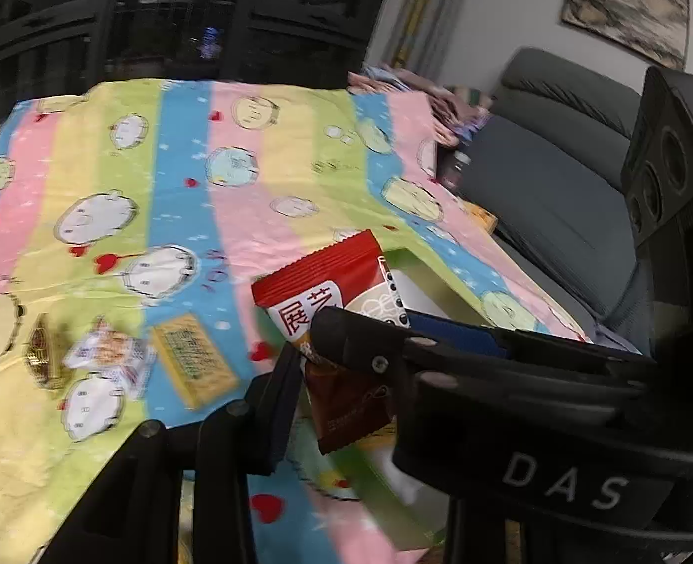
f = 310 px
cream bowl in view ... No.
